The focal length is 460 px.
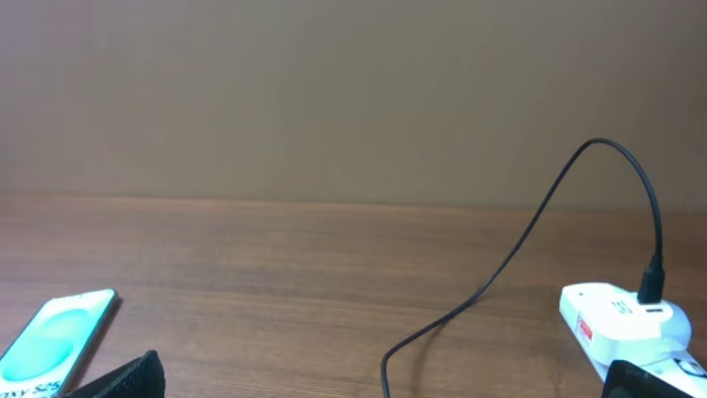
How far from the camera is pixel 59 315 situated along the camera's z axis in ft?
1.445

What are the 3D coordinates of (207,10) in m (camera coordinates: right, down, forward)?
(-0.184, -0.238, 0.596)

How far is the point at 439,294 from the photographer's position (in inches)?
16.94

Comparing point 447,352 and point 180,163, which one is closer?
point 447,352

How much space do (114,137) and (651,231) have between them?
74.5cm

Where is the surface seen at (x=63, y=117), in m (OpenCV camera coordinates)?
(-0.434, -0.122, 0.717)

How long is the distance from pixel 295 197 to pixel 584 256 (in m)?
0.395

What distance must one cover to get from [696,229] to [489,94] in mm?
289

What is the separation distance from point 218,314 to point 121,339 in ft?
0.271

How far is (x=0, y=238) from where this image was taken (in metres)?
0.633

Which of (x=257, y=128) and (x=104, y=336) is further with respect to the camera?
(x=257, y=128)

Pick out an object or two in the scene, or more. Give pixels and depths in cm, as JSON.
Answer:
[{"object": "socket", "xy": [628, 331], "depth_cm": 28.9}]

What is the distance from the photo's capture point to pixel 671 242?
48.1cm

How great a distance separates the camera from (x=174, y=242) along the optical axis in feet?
1.907

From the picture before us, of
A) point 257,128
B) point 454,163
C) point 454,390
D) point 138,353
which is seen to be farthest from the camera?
point 257,128

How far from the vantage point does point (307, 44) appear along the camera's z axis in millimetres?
583

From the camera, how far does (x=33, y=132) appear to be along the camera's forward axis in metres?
0.744

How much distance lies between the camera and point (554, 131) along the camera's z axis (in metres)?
0.551
